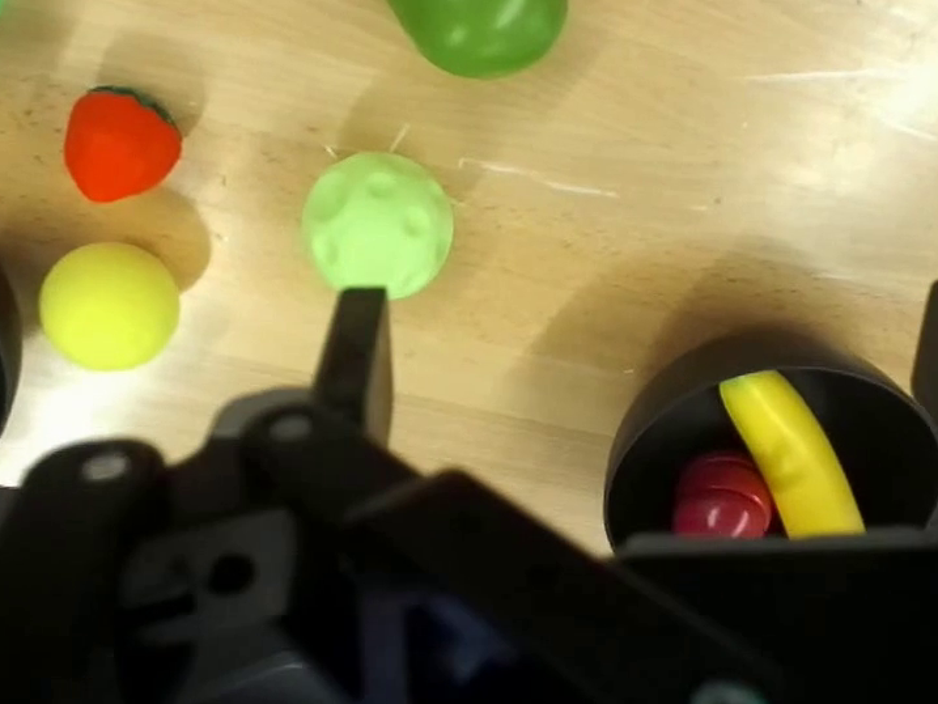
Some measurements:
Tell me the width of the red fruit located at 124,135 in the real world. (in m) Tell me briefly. It measures about 0.045 m.
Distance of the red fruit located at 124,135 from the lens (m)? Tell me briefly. Approximately 0.394 m.
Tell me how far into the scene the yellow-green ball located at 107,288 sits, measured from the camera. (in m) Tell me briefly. 0.423 m, roughly.
